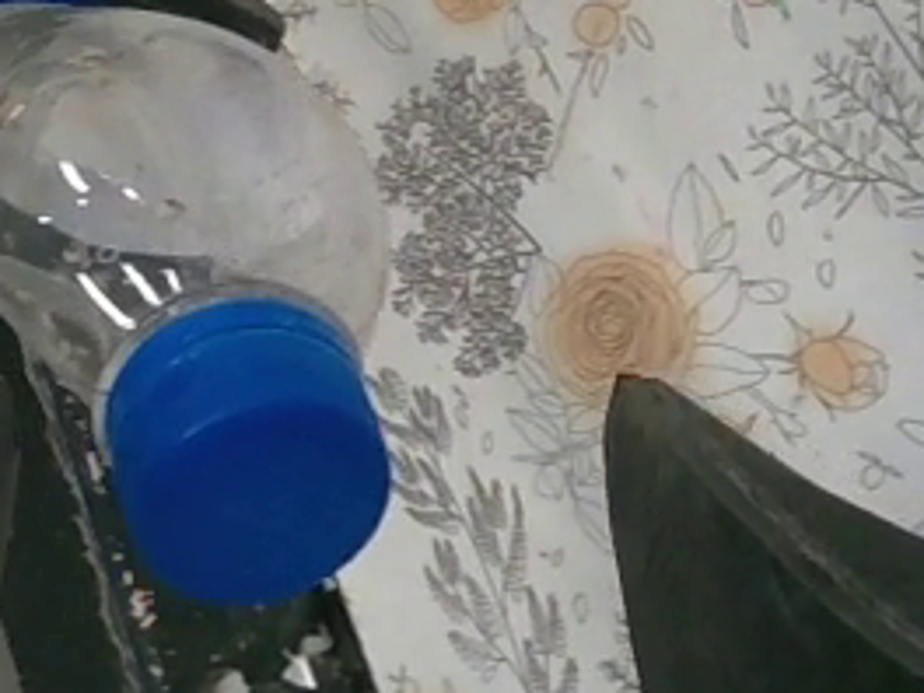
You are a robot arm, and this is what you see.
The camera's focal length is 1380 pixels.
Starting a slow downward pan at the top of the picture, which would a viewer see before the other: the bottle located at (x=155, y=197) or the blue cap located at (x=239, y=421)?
the bottle
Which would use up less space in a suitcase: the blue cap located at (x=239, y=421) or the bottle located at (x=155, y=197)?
the blue cap
